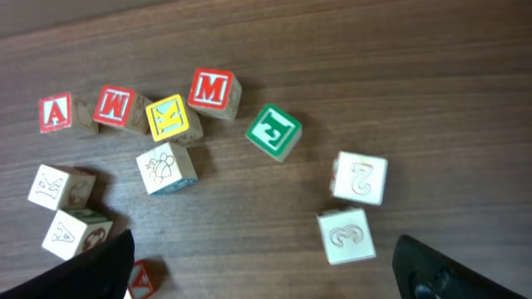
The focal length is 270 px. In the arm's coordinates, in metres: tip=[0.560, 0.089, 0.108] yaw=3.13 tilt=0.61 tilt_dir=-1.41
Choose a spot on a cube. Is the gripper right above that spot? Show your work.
Cube: pixel (55, 112)
Spot straight below the gripper: (281, 219)
Offset right in the image ≈ -0.187 m
Offset up in the image ≈ 0.085 m
Image right, in the arm's axes = (cos(yaw), sin(yaw)) = (cos(3.13), sin(3.13)) = (-1.000, 0.012)
Image up, in the arm's axes = (-sin(yaw), cos(yaw)) = (-0.012, -1.000)
Move = offset right × image right + offset up × image up = -0.187 × (-1.000, 0.012) + 0.085 × (-0.012, -1.000) = (0.186, -0.087) m
New position = tip + move = (0.560, 0.089) + (0.186, -0.087) = (0.746, 0.002) m
Length of the move = √(0.186² + (-0.087)²) = 0.205 m
Lined up (within 0.02 m)? 0.205 ≥ 0.02, so no
